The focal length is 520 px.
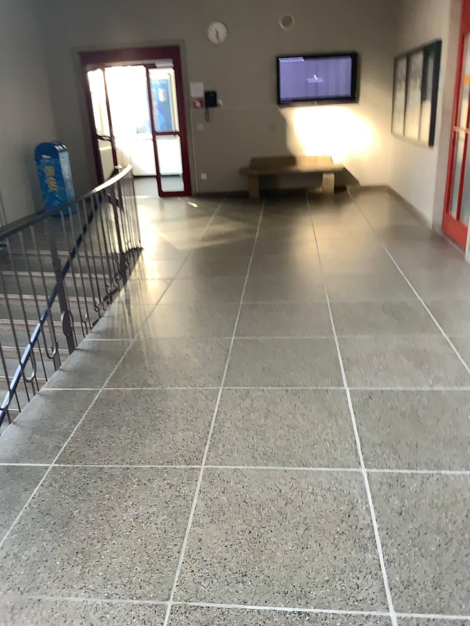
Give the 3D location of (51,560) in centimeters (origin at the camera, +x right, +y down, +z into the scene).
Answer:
(-66, 88, 186)

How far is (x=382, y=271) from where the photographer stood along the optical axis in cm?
467

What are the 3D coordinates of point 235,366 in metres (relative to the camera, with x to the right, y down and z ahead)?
(-0.01, 0.33, 3.15)

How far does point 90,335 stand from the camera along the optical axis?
3660 mm

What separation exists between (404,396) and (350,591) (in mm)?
1258

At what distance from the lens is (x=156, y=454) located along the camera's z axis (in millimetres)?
2395

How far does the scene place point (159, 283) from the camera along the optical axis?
4.66m

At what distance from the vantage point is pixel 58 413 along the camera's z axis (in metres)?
2.76

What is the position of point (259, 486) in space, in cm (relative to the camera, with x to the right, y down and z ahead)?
(10, 72, 215)

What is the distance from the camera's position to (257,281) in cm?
461

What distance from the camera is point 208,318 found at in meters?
3.88

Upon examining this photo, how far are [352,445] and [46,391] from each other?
5.64ft

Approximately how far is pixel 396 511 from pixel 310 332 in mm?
1684

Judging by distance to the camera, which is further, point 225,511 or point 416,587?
point 225,511

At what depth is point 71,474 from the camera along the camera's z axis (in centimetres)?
229

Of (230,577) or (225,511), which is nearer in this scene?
(230,577)

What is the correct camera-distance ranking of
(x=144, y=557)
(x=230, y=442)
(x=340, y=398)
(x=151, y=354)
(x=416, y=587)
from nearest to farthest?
(x=416, y=587) < (x=144, y=557) < (x=230, y=442) < (x=340, y=398) < (x=151, y=354)

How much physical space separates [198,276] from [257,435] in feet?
8.31

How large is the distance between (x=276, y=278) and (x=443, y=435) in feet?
8.10

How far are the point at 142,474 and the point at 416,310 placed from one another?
239 cm

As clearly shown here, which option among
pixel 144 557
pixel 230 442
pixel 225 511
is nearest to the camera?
pixel 144 557

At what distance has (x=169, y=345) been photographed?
3490 mm

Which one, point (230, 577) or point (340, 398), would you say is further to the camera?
point (340, 398)
